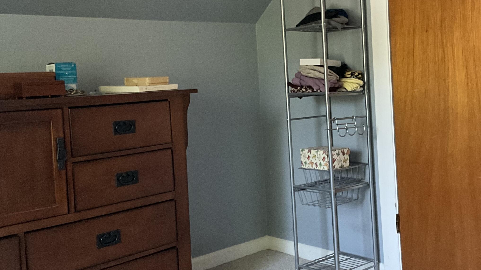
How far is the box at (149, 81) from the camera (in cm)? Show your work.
Edges: (124, 82), (168, 80)
Real size ~ 20.7 cm
Size in the image = sqrt((168 - 124)**2 + (82 - 80)**2) = 44 px
Focal length ~ 590 px
Depth = focal length * real size / size in the image = 590 * 20.7 / 44 = 277.6 cm
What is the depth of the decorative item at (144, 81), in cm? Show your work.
Edges: (124, 82), (168, 80)
Real size ~ 20.7 cm
Size in the image = sqrt((168 - 124)**2 + (82 - 80)**2) = 44 px
Depth = focal length * real size / size in the image = 590 * 20.7 / 44 = 277.6 cm
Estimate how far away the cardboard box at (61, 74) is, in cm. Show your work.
Edges: (46, 70), (76, 70)
Real size ~ 13.1 cm
Size in the image = 76 - 46 = 30 px
Depth = focal length * real size / size in the image = 590 * 13.1 / 30 = 257.6 cm
